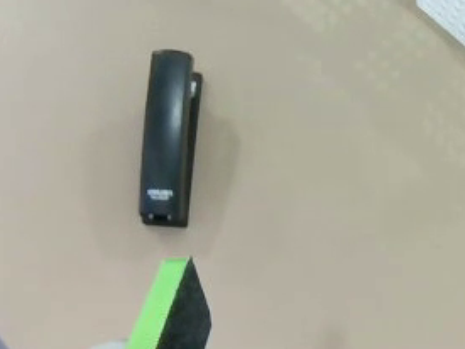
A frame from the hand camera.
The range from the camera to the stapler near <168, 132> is 39.7 cm.
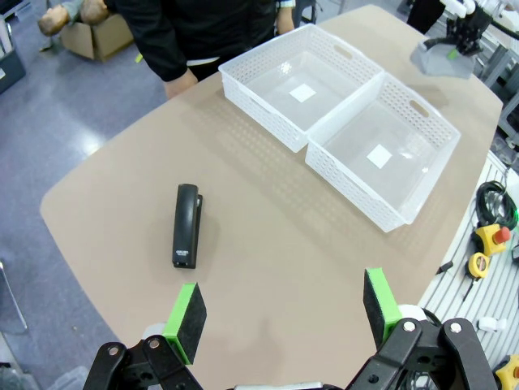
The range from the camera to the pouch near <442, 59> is 57.6 cm.
